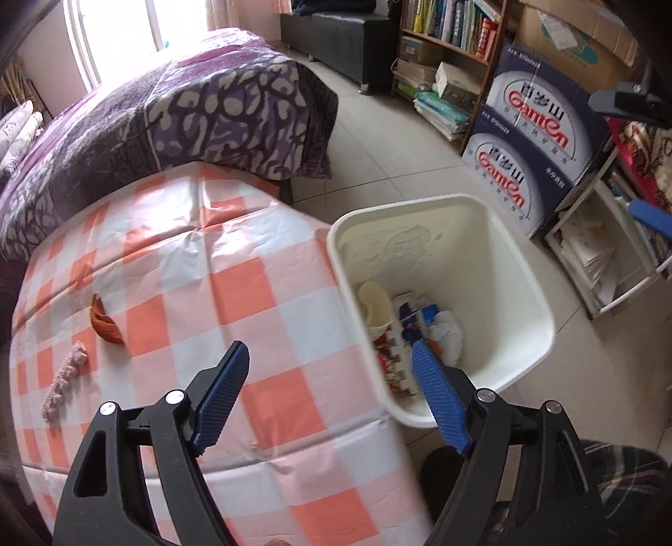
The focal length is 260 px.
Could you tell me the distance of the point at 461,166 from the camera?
729mm

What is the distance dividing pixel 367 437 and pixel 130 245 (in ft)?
1.069

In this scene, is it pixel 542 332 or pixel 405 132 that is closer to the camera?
pixel 542 332

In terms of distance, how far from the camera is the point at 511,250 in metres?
0.258

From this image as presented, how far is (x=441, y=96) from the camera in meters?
0.637

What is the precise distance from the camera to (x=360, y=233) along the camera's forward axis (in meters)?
0.289

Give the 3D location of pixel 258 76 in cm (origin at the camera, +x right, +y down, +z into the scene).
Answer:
(-12.1, -33.4, 31.9)

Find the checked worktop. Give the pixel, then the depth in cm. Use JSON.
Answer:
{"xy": [235, 303], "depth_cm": 22.2}

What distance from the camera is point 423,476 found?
335 mm

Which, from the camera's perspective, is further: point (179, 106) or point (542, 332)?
point (179, 106)

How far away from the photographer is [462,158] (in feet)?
2.436

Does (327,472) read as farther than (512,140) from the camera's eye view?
No

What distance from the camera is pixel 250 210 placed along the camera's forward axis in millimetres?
283

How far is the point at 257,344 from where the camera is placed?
0.205 meters

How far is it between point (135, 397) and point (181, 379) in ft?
0.205

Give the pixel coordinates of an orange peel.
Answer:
[105,321]

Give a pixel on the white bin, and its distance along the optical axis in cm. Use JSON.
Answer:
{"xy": [542, 311], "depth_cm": 22.1}

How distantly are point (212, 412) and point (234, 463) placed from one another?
143 mm

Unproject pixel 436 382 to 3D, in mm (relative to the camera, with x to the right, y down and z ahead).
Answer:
(40, 40, 87)

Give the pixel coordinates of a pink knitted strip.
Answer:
(65, 378)
